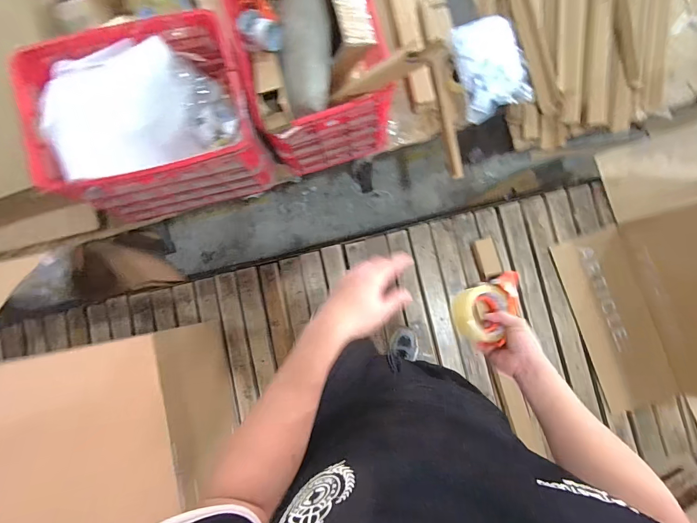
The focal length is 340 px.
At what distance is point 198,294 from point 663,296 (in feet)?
6.41

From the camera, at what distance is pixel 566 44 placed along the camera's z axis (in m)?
1.28

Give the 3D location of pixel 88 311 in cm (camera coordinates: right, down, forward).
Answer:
(-119.3, 23.2, 156.9)

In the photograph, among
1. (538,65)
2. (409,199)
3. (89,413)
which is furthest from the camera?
(409,199)

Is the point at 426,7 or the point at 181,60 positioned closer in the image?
the point at 181,60

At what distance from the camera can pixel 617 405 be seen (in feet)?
4.50

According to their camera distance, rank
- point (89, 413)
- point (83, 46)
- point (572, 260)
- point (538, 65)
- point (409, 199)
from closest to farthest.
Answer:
point (89, 413)
point (83, 46)
point (538, 65)
point (572, 260)
point (409, 199)

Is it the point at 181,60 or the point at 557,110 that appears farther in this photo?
the point at 557,110

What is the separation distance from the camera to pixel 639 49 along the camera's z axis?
1.25 metres

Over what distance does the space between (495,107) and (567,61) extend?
1.041ft

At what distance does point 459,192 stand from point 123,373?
188.0cm

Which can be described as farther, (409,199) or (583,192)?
(409,199)

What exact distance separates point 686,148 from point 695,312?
69.4 cm

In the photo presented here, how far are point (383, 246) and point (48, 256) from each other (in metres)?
1.74

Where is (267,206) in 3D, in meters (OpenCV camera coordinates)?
(-0.506, -0.339, 2.137)

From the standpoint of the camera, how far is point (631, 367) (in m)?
1.49

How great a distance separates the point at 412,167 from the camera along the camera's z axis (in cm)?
205.7

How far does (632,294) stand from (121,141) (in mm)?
2020

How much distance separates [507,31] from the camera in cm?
126.8

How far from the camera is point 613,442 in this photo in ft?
1.42

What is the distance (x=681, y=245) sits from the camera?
47.81 inches

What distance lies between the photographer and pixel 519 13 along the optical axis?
129.5 cm

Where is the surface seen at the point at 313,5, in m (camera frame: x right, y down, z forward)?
(-0.104, -0.762, 1.034)
